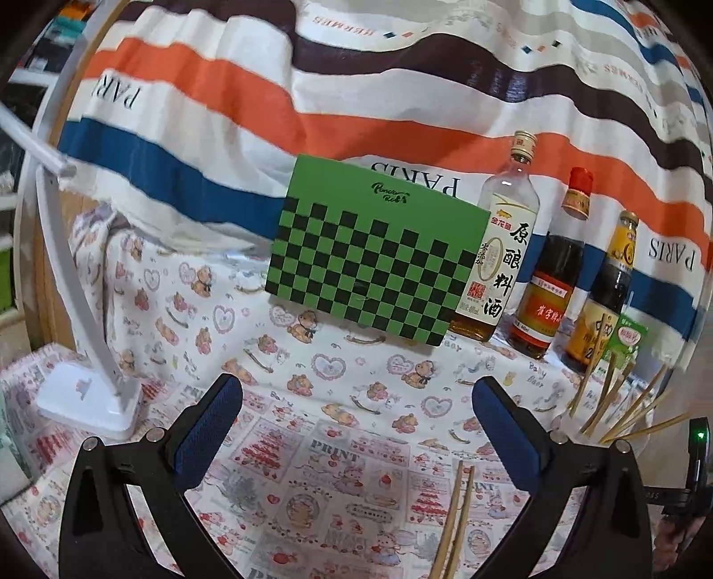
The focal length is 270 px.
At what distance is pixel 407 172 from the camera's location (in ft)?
1.117

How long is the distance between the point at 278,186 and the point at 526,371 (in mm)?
362

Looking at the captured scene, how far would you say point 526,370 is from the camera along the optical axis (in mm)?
265

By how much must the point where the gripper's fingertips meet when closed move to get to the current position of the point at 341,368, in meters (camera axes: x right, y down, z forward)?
(-0.014, 0.041, 0.154)

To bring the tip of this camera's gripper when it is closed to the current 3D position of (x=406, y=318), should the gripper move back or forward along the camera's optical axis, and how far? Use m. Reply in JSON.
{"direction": "forward", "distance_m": 0.111}

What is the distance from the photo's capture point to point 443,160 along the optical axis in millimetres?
327

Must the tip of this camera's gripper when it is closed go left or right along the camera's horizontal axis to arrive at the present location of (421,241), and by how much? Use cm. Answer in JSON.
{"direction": "right", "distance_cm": 5.5}

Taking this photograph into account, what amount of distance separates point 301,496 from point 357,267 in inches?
8.37

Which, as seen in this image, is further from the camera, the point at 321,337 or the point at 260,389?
the point at 260,389

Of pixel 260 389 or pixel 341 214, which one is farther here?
pixel 260 389

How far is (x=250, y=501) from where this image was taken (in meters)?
0.170

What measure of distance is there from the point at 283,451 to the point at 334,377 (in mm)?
99

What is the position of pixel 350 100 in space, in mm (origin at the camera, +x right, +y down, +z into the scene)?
(-5, -219, 248)

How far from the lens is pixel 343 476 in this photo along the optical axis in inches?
9.12

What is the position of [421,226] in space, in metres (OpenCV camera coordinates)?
(0.055, -0.059, 0.215)

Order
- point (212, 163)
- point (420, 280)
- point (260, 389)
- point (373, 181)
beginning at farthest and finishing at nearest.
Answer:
point (260, 389), point (212, 163), point (420, 280), point (373, 181)

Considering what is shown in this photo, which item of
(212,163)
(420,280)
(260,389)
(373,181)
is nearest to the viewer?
(373,181)

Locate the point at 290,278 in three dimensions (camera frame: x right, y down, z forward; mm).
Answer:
(-59, -17, 243)

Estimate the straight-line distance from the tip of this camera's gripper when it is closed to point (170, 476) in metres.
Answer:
0.096

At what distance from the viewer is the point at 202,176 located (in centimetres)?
26.1

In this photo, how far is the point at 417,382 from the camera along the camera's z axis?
0.927 feet

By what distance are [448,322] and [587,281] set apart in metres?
0.249

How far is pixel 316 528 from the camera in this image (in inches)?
6.47

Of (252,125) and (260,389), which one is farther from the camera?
(260,389)

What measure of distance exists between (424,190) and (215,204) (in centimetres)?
23.6

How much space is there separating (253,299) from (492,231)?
264mm

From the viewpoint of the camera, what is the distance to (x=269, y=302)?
273mm
